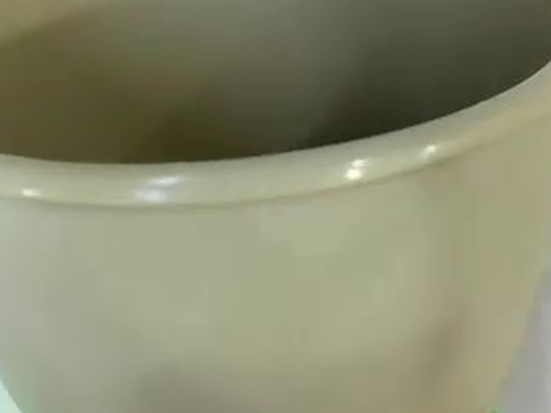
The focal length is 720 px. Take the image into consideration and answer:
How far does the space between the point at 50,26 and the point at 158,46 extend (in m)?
0.02

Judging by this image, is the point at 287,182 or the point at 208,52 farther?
the point at 208,52

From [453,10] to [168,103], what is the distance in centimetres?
5.0

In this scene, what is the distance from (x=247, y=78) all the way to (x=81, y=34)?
0.096ft

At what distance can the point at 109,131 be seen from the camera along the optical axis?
118 mm

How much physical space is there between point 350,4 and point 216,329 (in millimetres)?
69

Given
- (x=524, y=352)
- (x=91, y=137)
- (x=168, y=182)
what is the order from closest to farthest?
(x=168, y=182) → (x=91, y=137) → (x=524, y=352)

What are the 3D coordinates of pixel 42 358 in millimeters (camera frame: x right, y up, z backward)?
(-24, -16, -70)

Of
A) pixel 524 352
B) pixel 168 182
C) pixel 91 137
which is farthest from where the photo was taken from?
pixel 524 352

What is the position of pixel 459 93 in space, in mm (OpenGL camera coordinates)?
(28, 17, -106)

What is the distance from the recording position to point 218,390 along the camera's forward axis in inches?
2.61

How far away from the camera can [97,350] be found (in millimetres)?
65

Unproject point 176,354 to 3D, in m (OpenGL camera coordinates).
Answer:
(-0.009, -0.013, -0.063)

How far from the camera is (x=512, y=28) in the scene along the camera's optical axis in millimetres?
92

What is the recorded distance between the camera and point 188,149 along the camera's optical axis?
126 mm

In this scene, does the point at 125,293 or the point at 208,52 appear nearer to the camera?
the point at 125,293

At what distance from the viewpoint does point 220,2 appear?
116 mm

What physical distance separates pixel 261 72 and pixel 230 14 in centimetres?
1.1

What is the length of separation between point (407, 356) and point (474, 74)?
5.0cm

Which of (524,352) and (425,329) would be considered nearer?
(425,329)

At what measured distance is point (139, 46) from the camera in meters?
0.12

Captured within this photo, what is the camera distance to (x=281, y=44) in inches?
4.68

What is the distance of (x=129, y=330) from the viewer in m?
0.06
